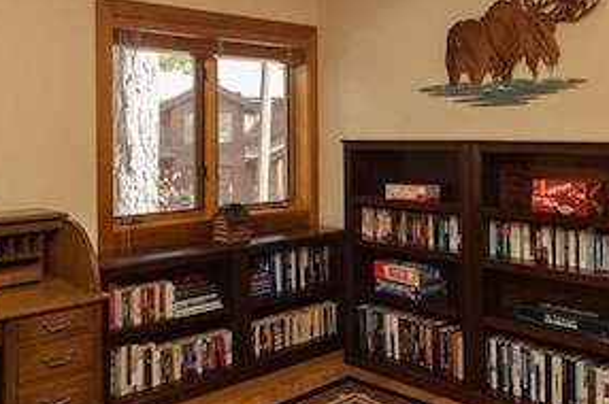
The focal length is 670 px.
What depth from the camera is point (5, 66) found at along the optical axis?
3.11 meters

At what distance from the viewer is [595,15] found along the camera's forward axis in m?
3.26

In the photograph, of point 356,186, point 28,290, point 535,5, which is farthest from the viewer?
point 356,186

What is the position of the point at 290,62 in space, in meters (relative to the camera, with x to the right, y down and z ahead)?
(-0.10, -0.92, 4.44)

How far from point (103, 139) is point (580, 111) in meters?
2.40

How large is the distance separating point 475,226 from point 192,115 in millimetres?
1722

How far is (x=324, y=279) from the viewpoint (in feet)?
14.1

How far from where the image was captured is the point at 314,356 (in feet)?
13.9

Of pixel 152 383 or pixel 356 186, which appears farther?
pixel 356 186

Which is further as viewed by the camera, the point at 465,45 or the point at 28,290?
the point at 465,45

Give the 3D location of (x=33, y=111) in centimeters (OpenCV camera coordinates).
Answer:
(-132, -44, 321)

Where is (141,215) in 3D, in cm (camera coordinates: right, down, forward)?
(-91, 8, 369)

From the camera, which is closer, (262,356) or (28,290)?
(28,290)

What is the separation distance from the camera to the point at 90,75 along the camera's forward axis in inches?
134

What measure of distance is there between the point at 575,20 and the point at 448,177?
1.11 m

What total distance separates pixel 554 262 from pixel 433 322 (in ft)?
2.66

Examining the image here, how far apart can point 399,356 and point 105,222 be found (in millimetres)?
1852

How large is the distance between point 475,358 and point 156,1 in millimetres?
2573

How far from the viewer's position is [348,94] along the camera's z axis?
14.3 feet

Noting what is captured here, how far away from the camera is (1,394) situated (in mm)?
2609

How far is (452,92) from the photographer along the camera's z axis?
379 cm

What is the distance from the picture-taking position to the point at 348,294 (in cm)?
420

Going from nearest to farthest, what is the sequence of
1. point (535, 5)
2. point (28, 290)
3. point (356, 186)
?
point (28, 290), point (535, 5), point (356, 186)
